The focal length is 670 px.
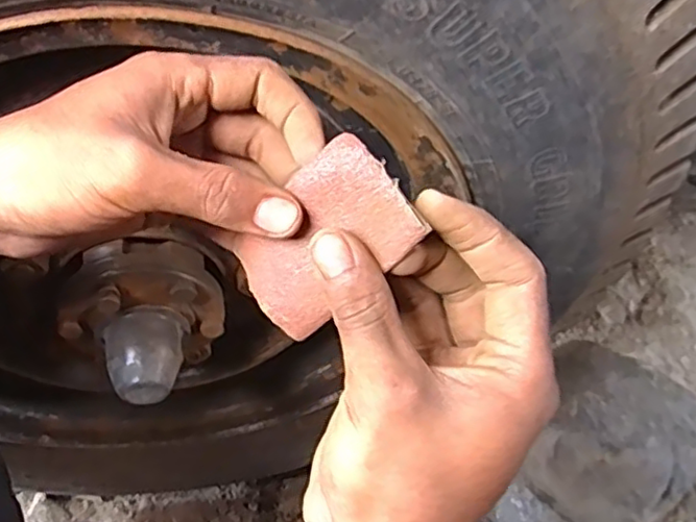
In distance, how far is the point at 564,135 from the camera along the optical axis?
37.9 centimetres

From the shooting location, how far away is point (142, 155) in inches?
8.99

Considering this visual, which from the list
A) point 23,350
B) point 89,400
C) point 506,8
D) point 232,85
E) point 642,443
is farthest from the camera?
point 642,443

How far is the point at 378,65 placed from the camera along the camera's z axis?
1.087ft

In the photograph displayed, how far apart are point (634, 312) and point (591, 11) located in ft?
2.352

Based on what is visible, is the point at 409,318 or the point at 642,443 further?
the point at 642,443

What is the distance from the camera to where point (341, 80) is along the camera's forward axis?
34.3 centimetres

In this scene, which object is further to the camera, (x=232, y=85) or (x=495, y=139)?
(x=495, y=139)

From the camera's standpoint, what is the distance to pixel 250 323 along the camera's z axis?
51.5cm

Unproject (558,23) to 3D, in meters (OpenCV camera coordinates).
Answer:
(0.090, -0.104, 0.322)

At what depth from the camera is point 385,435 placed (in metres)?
0.224

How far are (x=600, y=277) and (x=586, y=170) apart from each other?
14.6 cm

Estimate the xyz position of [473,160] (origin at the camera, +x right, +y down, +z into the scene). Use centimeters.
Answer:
(6.7, -5.6, 39.9)

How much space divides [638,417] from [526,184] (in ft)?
1.321

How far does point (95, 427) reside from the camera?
23.27 inches

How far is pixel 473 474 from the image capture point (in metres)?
0.230

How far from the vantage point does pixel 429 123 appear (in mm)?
371

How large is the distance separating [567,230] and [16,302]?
0.373 m

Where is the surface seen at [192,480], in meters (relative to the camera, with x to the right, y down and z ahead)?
(-0.166, 0.234, 0.691)

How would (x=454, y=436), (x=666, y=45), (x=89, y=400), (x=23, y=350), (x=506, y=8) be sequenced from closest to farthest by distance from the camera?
(x=454, y=436) < (x=506, y=8) < (x=666, y=45) < (x=23, y=350) < (x=89, y=400)

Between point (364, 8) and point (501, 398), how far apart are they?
170 millimetres

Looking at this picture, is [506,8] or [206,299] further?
[206,299]

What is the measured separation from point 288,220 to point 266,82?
6.0 centimetres
